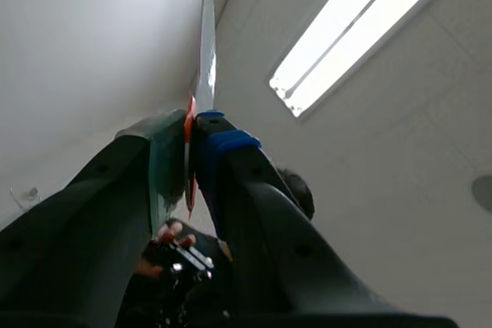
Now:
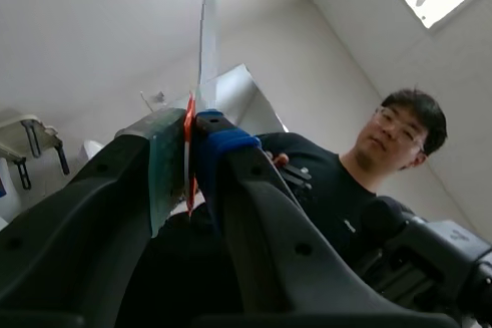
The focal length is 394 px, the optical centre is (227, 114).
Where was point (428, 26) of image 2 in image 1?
[297, 115]
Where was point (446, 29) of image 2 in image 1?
[312, 118]
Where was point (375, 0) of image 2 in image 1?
[250, 91]
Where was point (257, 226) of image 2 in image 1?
on the gripper
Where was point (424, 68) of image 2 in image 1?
[298, 153]
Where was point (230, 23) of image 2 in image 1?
[113, 113]
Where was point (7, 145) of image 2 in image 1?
out of view
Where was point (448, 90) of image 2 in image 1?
[320, 172]
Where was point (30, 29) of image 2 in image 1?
out of view
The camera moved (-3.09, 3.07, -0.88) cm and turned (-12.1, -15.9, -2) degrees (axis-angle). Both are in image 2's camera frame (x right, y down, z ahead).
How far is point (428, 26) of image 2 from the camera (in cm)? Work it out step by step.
Match in image 1: (297, 115)
Lens distortion: small
With the camera's turn undone = (297, 115) rotated by (12.1, 15.9, 2) degrees = (424, 31)
Shift in y = 31 − 26 = 5 px, too small to triangulate
Depth ≈ 185.8 cm
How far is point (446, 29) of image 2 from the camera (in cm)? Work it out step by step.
Match in image 1: (312, 118)
Lens distortion: small
With the camera's turn undone = (312, 118) rotated by (12.1, 15.9, 2) degrees = (442, 34)
Shift in y = 34 − 29 = 5 px, too small to triangulate
Depth ≈ 177.0 cm
